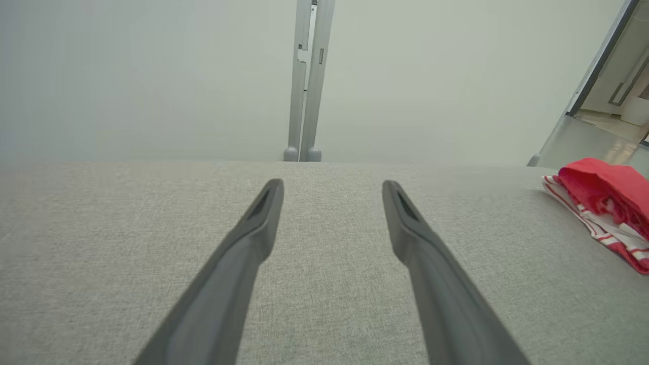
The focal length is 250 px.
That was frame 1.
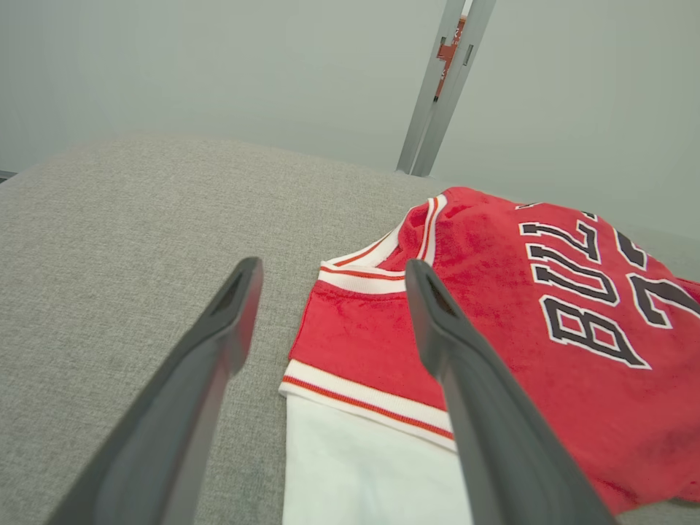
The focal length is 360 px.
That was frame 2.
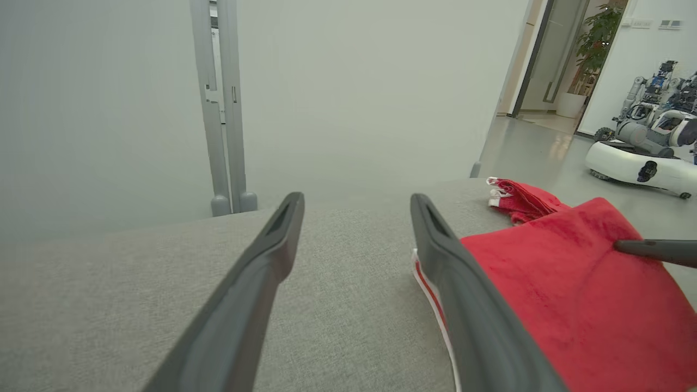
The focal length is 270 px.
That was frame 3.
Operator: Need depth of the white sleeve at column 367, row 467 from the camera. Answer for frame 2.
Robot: approx. 16.5 centimetres
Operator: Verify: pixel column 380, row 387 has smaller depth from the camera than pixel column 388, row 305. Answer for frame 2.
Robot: yes
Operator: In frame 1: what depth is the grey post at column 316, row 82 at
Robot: approx. 63.2 centimetres
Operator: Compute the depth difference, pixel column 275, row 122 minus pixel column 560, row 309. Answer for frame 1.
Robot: approx. 45.7 centimetres
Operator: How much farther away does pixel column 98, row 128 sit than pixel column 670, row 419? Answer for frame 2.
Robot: approx. 51.8 centimetres
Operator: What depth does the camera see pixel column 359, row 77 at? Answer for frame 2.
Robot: approx. 67.6 centimetres
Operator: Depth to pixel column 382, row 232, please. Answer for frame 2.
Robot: approx. 31.8 centimetres
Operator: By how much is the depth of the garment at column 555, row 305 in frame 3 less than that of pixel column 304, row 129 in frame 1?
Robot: 46.8 centimetres
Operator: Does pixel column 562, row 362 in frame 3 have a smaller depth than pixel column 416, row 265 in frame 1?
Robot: no
